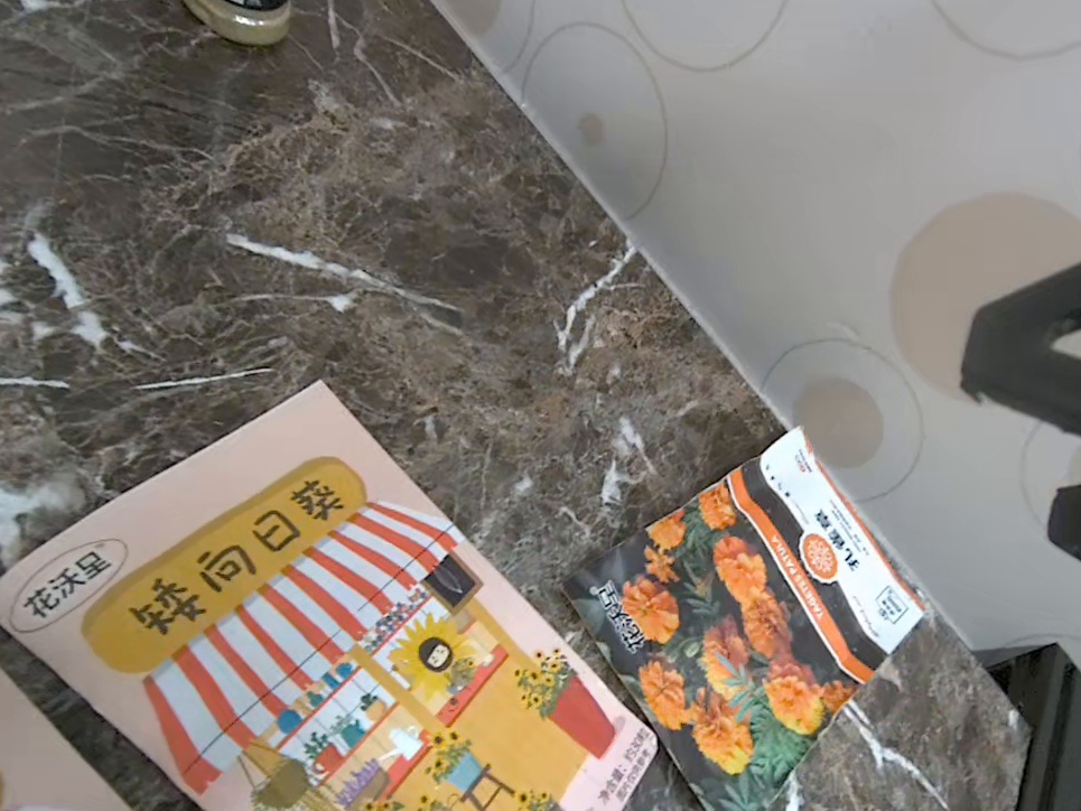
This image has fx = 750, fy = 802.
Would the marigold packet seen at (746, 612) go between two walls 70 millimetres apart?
no
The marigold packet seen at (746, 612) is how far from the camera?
Looks like 13.0 inches.
